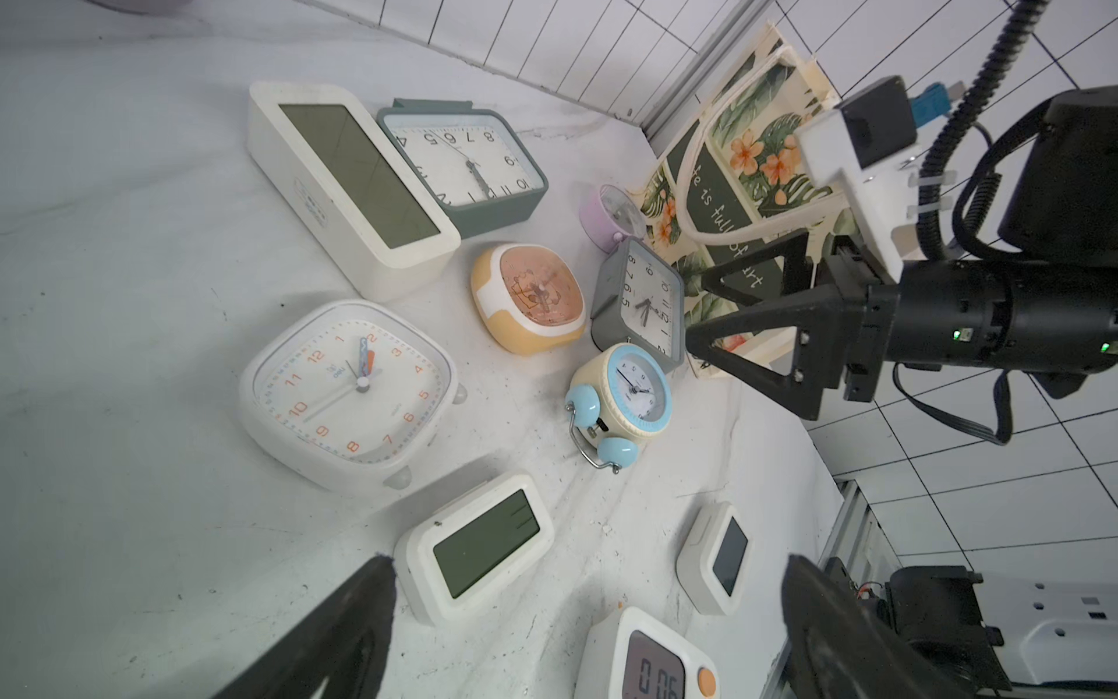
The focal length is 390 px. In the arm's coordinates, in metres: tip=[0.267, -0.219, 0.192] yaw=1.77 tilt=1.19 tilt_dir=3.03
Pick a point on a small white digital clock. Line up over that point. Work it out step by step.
Small white digital clock: pixel (477, 554)
Where the gripper would land: (379, 615)
Error right in the image ≈ 0.038 m
Error up in the image ≈ 0.027 m
Image right, in the arm's axes = (cos(yaw), sin(yaw)) = (cos(1.77), sin(1.77)) = (-0.198, 0.980)
Image up, in the arm's axes = (-sin(yaw), cos(yaw)) = (-0.980, -0.198)
Move = error right * image right + error up * image up = 0.038 * (-0.198, 0.980) + 0.027 * (-0.980, -0.198) = (-0.034, 0.032) m
Goal = tip + move = (0.267, -0.219) + (-0.034, 0.032) = (0.233, -0.187) m
Distance to move = sqrt((-0.034)^2 + 0.032^2) = 0.047 m
Lined up to begin with (within 0.02 m)? 0.047 >= 0.02, so no
